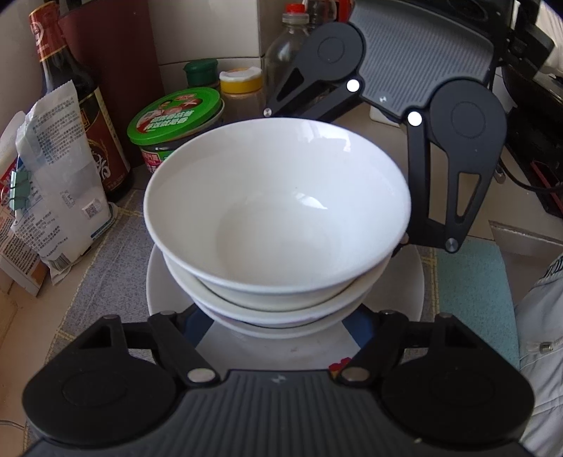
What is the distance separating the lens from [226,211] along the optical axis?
0.137 metres

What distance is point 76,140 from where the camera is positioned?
170mm

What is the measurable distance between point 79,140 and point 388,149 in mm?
355

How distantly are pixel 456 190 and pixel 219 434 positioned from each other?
12.9cm

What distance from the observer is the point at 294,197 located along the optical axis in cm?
14.9

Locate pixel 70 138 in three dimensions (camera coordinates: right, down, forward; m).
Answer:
(-0.184, -0.083, 0.164)

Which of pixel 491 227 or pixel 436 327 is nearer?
pixel 436 327

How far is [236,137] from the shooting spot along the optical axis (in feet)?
0.439

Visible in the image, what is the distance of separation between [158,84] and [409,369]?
365 millimetres

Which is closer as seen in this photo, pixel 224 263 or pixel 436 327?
pixel 436 327

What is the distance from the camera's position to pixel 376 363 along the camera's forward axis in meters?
0.063

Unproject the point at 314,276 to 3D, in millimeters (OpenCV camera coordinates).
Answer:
(16, 20, 121)

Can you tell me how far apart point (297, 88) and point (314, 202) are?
7.3 cm

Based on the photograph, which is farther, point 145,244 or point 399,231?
point 145,244

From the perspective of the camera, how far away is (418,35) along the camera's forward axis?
88 mm

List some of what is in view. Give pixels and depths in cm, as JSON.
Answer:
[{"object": "white plate", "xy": [158, 288], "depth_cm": 14.9}, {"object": "green-lidded jar", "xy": [176, 120], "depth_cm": 21.4}, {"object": "dark sauce bottle", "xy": [108, 143], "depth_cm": 21.6}, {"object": "plastic bottle", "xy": [289, 46], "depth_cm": 23.3}, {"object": "yellow-lidded jar", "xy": [241, 84], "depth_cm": 24.2}, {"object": "teal cloth", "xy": [472, 288], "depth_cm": 18.8}]

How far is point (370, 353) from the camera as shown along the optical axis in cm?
6.8

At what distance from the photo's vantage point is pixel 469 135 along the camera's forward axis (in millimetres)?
91
